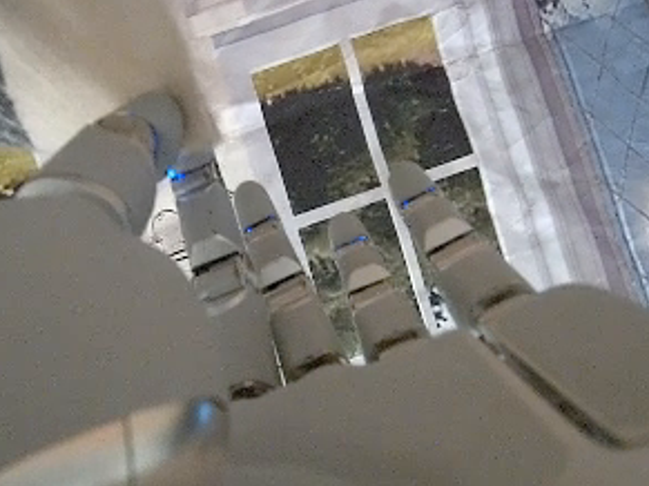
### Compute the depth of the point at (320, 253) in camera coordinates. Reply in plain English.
About 422 mm from the camera.

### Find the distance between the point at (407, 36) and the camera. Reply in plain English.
Looks like 450 mm.

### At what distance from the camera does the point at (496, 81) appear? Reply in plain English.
Maybe 465 mm.

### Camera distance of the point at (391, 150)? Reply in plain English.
The point at (391, 150) sits about 442 mm away.

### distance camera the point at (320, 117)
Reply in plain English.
About 432 mm from the camera.

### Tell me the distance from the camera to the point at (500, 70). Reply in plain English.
I'd say 467 mm.

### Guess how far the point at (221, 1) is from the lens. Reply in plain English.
The camera is 421 mm from the point at (221, 1).

